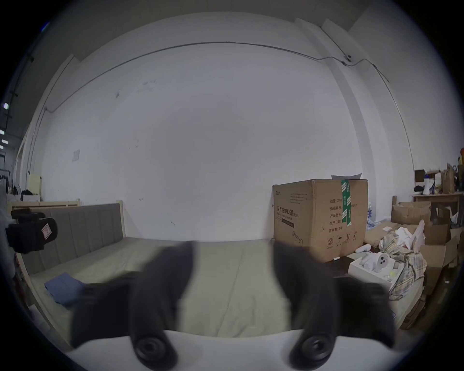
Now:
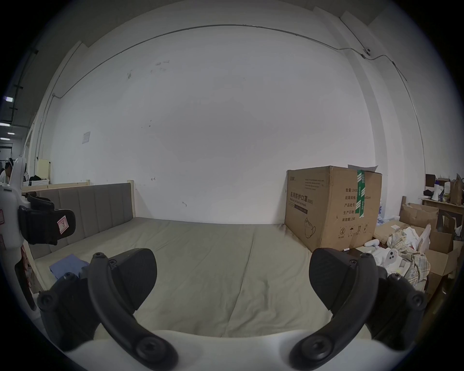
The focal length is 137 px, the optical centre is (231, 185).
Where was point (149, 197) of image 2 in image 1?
[138, 217]
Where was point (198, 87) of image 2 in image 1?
[182, 106]
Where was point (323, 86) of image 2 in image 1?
[306, 98]
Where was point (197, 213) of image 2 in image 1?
[185, 232]
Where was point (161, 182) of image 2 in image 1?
[149, 202]
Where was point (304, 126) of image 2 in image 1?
[287, 140]
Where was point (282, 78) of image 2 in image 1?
[265, 94]
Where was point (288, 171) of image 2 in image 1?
[273, 186]
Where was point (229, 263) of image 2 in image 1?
[217, 281]
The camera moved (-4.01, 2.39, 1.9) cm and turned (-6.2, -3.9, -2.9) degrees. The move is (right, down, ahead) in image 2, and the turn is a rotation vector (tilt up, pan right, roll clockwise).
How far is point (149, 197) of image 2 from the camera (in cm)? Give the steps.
In image 1: (138, 217)
Lens distortion: too large to triangulate
Depth ~ 120.5 cm
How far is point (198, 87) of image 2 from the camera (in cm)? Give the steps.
In image 1: (182, 106)
Lens distortion: too large to triangulate
Depth ~ 114.1 cm
